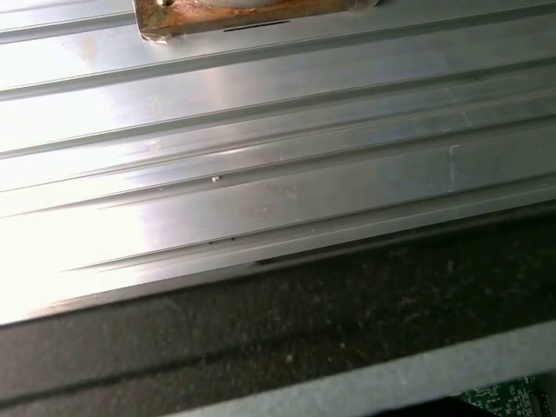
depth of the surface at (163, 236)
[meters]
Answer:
Around 0.215 metres
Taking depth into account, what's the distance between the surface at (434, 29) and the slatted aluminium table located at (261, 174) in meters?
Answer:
Around 0.159 metres
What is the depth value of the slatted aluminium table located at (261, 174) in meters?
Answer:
Around 0.222 metres
